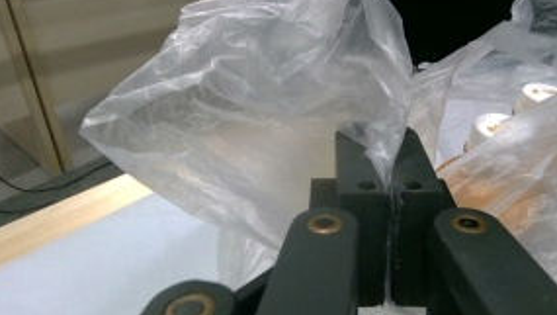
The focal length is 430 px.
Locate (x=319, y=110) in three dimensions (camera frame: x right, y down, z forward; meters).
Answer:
(0.012, -0.014, 0.124)

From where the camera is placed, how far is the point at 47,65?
137.4 centimetres

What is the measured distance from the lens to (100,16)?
4.642ft

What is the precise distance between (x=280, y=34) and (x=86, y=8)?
1.439 m

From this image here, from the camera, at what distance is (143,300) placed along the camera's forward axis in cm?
32.3

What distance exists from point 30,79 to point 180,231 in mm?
1207

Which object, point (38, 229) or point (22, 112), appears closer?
point (38, 229)

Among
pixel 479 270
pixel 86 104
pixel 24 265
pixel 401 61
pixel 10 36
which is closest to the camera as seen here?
pixel 479 270

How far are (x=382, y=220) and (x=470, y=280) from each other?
0.083 feet

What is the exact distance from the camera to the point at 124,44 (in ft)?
4.952

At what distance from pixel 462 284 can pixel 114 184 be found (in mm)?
431

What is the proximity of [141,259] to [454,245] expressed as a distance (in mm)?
325

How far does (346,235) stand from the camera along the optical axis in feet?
0.229

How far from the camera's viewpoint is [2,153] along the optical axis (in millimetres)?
1613

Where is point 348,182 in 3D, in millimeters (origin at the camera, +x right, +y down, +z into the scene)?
(14, 5, 85)

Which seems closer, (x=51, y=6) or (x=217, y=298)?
(x=217, y=298)

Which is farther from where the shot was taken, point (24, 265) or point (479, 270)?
point (24, 265)

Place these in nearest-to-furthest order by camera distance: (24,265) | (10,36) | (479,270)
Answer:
(479,270) → (24,265) → (10,36)

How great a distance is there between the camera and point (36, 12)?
1.282 m

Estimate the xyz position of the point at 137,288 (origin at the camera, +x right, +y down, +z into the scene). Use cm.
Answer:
(-10.1, 9.5, 33.1)

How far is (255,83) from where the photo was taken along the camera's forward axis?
0.135 m

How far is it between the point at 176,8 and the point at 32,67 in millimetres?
508

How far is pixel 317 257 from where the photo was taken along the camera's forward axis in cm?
6.6
